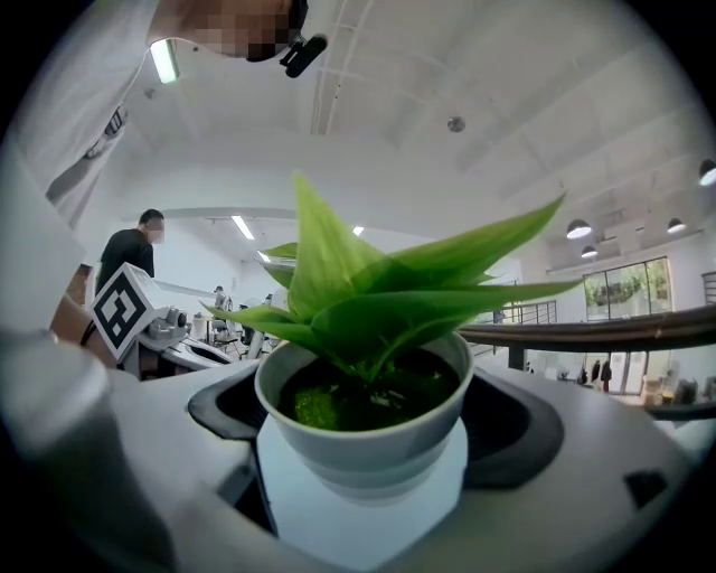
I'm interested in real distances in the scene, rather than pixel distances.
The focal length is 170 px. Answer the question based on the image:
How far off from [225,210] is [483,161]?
13.716 feet

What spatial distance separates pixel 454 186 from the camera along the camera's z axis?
8.699 feet

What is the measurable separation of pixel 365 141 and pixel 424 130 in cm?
93.1

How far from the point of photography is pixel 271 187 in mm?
1665

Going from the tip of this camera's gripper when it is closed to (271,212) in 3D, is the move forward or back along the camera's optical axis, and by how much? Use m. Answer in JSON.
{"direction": "forward", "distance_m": 1.592}

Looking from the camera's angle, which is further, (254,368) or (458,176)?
(458,176)

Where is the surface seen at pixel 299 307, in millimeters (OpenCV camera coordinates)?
(-36, 15, 92)

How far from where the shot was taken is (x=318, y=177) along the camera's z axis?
6.091ft

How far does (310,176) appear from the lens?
182.4 cm

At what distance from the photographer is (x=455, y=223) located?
8.568 ft

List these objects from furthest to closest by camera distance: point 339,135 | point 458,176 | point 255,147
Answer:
1. point 458,176
2. point 339,135
3. point 255,147

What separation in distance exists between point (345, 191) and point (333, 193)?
0.481 ft

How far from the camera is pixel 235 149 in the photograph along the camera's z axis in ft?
4.888

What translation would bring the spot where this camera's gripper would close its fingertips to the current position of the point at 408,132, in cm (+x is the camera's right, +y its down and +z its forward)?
(70.9, -229.3, 190.3)

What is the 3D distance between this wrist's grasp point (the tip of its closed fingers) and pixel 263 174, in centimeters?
232.8

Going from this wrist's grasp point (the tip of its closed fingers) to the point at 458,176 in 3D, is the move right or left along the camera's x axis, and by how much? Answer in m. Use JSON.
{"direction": "right", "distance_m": 1.853}

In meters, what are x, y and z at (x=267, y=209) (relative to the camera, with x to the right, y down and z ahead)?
(-1.054, -0.793, 1.658)

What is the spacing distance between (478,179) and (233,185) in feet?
13.998

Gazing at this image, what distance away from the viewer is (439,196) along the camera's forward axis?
2509mm

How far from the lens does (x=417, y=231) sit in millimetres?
2324

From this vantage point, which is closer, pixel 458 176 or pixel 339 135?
pixel 339 135

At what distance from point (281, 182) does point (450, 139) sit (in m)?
2.663

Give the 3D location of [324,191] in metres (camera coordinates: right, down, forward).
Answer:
(-0.452, -1.078, 1.879)

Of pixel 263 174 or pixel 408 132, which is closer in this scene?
pixel 263 174

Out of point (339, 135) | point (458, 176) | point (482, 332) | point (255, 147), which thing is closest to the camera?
point (482, 332)

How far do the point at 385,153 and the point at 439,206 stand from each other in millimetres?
1192

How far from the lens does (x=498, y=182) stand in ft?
9.143
